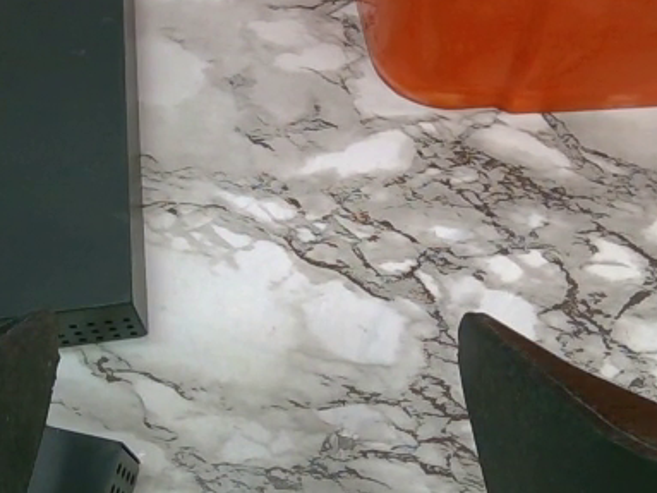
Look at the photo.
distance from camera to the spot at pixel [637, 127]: 25.0 centimetres
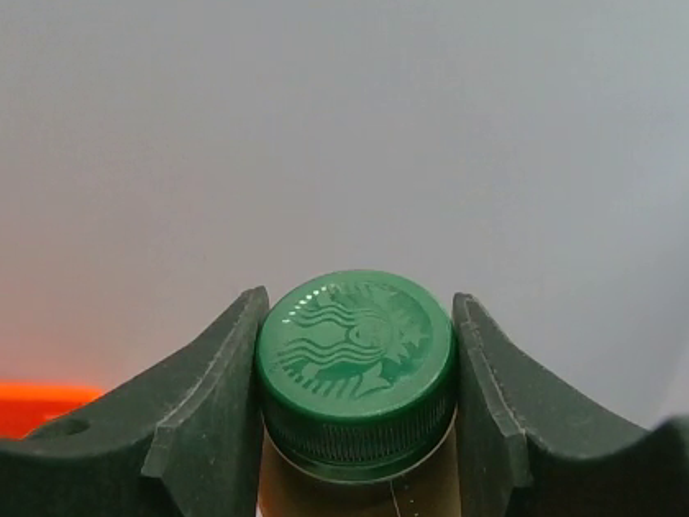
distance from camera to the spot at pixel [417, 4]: 57.2 centimetres
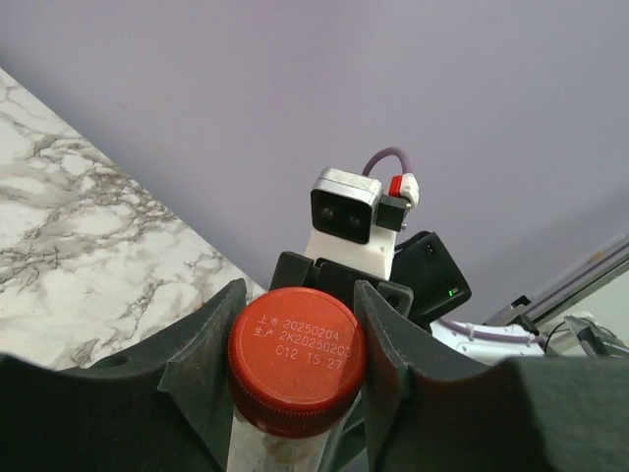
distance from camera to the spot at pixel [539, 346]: 46.8 centimetres
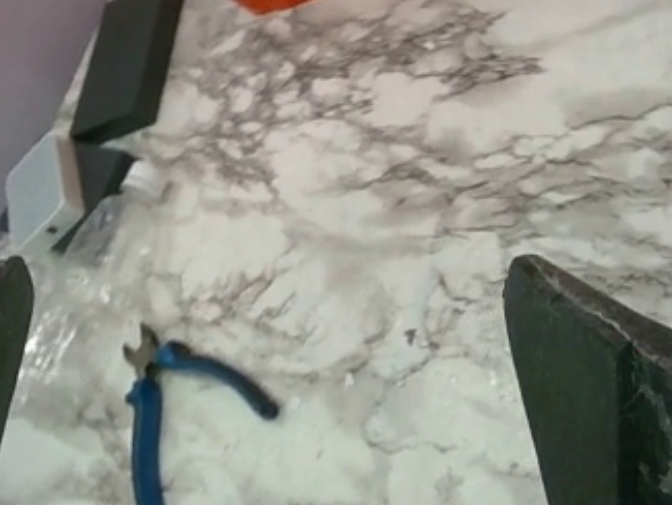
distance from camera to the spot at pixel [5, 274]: 13.9 centimetres
